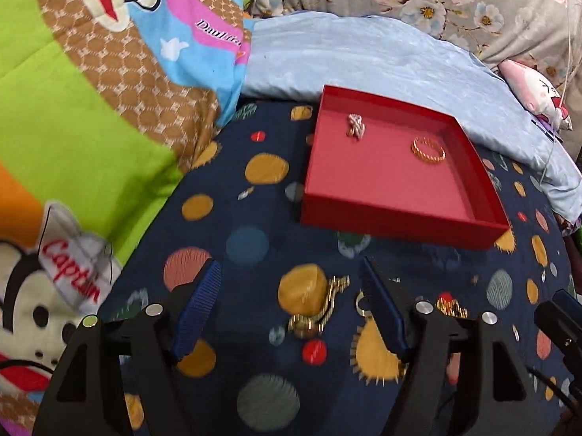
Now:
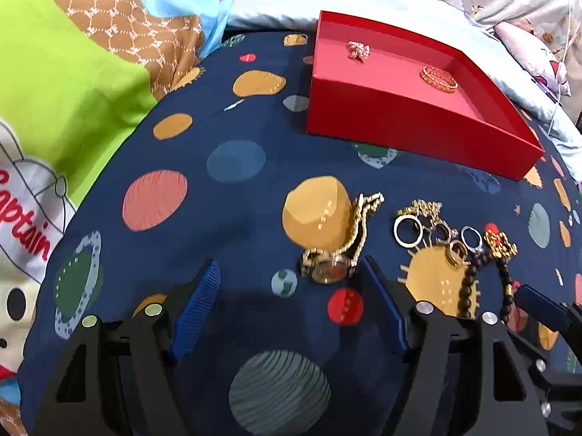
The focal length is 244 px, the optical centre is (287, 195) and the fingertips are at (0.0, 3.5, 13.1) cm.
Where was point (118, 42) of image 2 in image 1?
[146, 120]
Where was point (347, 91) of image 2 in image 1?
[329, 203]
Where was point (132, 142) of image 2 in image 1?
[165, 217]
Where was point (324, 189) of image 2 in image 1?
[308, 273]
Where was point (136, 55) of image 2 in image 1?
[162, 134]
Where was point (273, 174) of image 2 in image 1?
[273, 260]
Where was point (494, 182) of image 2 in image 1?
[455, 258]
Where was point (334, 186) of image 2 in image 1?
[315, 271]
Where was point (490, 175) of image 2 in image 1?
[454, 251]
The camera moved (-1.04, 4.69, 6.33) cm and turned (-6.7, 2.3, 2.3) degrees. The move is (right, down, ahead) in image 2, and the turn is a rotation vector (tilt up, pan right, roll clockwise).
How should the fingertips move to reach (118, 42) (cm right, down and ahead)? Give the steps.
Same point in image 1: (146, 120)
Lens distortion: too large to triangulate
Estimated depth ≈ 17.0 cm
Right of the camera ≈ -17.7 cm
Down from the camera ≈ -16.0 cm
From the fingertips = (right, down, depth) − fingertips = (-17.7, -16.0, 17.0) − (0.0, 3.5, 13.1) = (-17.7, -19.5, 3.9) cm
Between the fingers? no
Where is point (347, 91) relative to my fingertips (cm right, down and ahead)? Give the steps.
Same point in image 1: (329, 203)
Lens distortion: too large to triangulate
Estimated depth ≈ 14.2 cm
Right of the camera ≈ 3.8 cm
Down from the camera ≈ -6.7 cm
From the fingertips = (right, down, depth) − fingertips = (3.8, -6.7, 14.2) − (0.0, 3.5, 13.1) = (3.8, -10.2, 1.1) cm
Between the fingers? no
